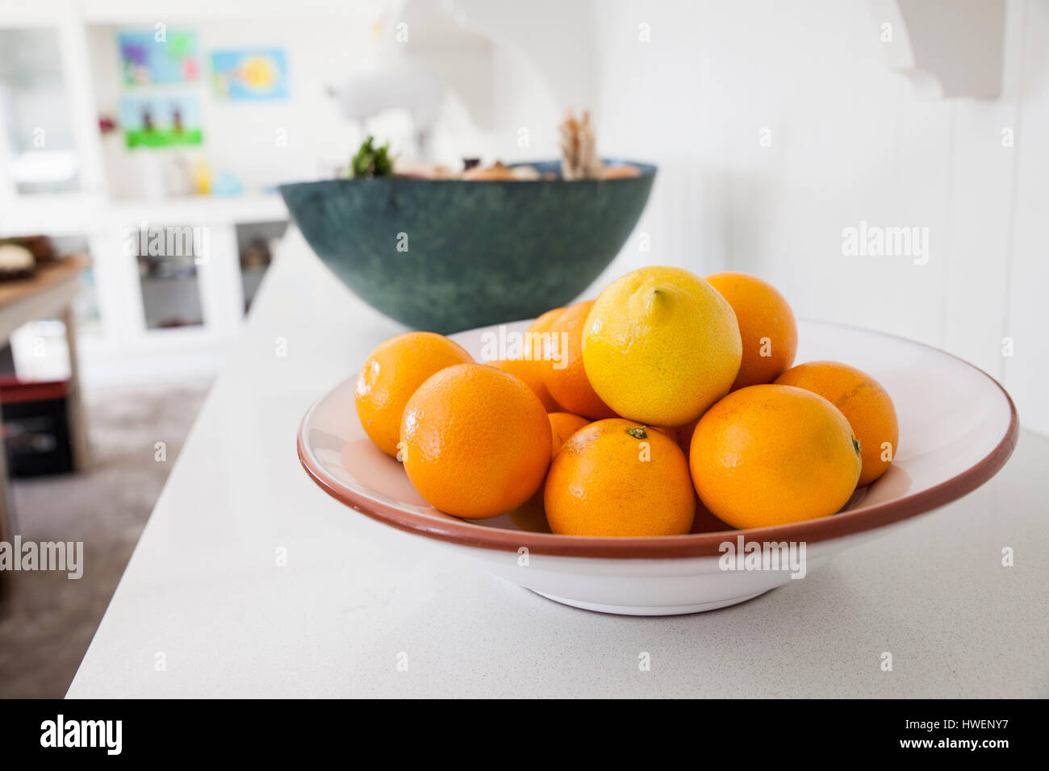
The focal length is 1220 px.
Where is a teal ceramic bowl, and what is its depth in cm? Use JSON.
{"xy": [465, 243], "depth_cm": 102.9}
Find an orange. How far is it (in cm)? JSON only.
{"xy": [775, 456], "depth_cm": 55.5}
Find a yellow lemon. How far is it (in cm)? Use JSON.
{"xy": [661, 346], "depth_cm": 58.2}
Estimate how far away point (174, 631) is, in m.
0.64
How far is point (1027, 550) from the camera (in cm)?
69.1
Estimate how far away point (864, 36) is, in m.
0.93
